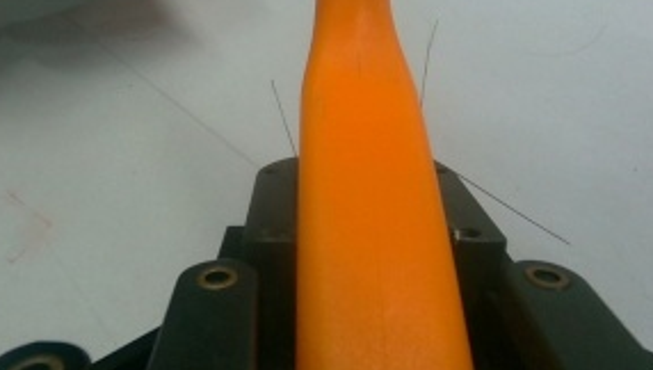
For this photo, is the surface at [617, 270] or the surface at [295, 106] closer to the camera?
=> the surface at [617, 270]
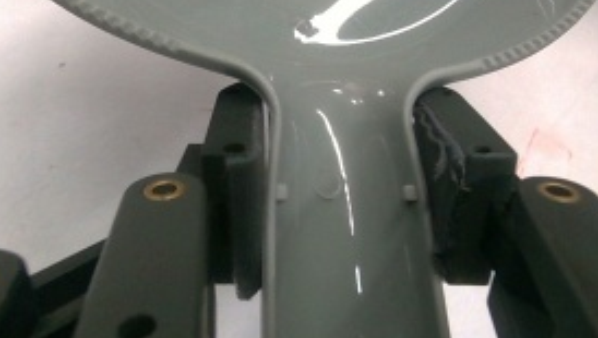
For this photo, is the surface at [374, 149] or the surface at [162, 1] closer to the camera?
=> the surface at [374, 149]
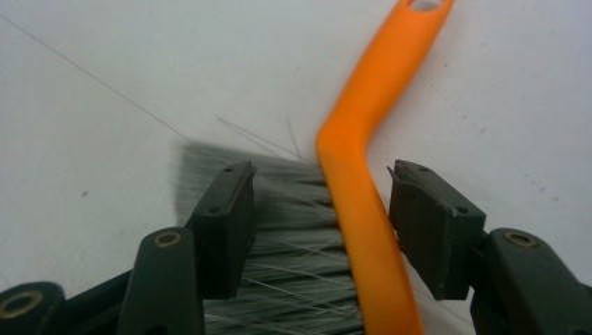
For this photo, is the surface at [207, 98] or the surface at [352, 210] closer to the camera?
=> the surface at [352, 210]
